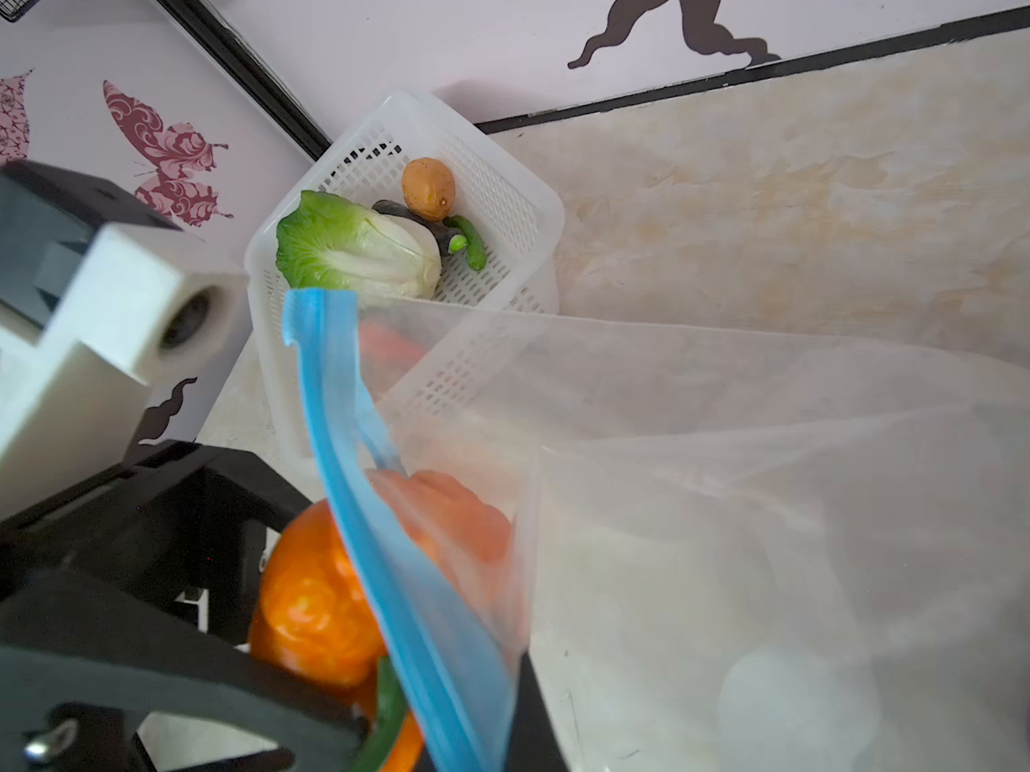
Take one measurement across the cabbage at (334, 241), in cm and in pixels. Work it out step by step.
Physical size: about 16.0 cm
Edge pixels: (277, 236), (438, 251)
Size in the image = sqrt((438 - 277)^2 + (251 - 236)^2) = 162 px
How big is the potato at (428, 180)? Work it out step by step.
Physical size: about 6.1 cm
Edge pixels: (428, 158), (428, 220)
Size in the image = 220 - 158 = 62 px
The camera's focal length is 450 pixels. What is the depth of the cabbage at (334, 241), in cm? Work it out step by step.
Depth = focal length * physical size / size in the image = 450 * 16.0 / 162 = 44.4 cm
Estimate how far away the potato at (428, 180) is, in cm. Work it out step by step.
Depth = focal length * physical size / size in the image = 450 * 6.1 / 62 = 44.3 cm
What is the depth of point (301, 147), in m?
0.748
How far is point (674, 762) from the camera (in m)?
0.237
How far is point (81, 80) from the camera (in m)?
0.535
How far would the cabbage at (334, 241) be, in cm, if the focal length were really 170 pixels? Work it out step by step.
Depth = focal length * physical size / size in the image = 170 * 16.0 / 162 = 16.8 cm
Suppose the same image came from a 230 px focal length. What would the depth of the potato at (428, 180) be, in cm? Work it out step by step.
Depth = focal length * physical size / size in the image = 230 * 6.1 / 62 = 22.6 cm
